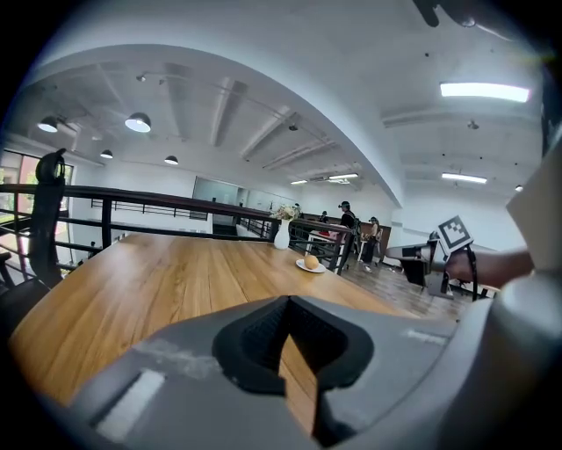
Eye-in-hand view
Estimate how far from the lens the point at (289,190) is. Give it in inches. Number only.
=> 235.1
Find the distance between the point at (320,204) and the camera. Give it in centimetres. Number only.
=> 572.4
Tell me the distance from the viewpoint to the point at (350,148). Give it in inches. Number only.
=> 62.6
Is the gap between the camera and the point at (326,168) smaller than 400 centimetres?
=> no
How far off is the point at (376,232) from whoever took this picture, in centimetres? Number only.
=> 395.2
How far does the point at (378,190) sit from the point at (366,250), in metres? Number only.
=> 2.334
